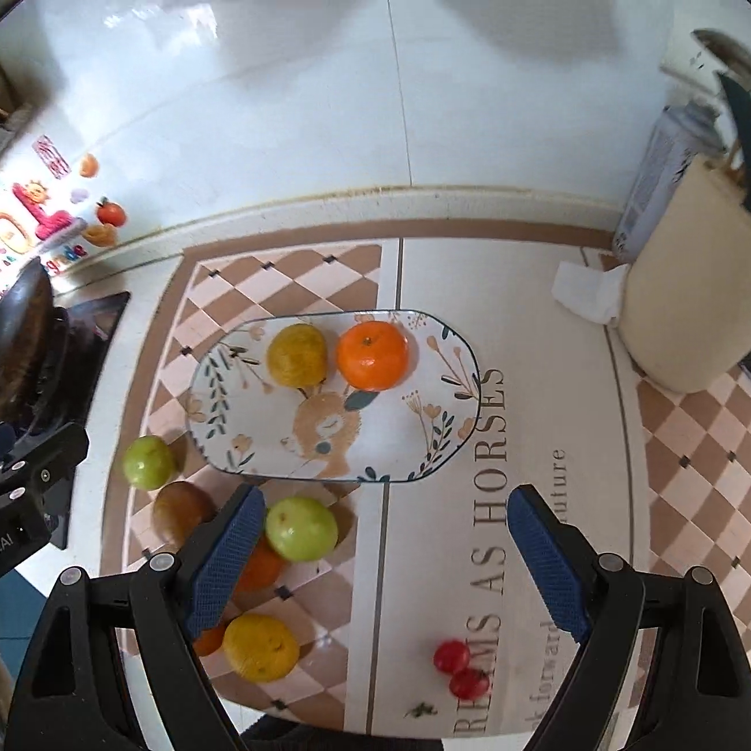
Depth reading at the rabbit drawing @ (x=326, y=430)? Around 12.2 in.
Depth reading at the yellow lemon-like fruit @ (x=261, y=646)? Around 8.0 in.
Depth reading at the brownish fruit @ (x=178, y=510)? Around 9.8 in.
Depth reading at the larger green apple-like fruit @ (x=302, y=529)? Around 9.4 in.
Depth reading at the bright orange mandarin @ (x=372, y=354)? Around 11.1 in.
Depth reading at the small green fruit @ (x=147, y=460)? Around 11.1 in.
What is the direct line distance between the brownish fruit @ (x=178, y=510) and the larger green apple-like fruit @ (x=302, y=529)? Around 4.4 in.
Depth estimate for the dull yellow round fruit @ (x=296, y=354), please. Around 11.2 in.
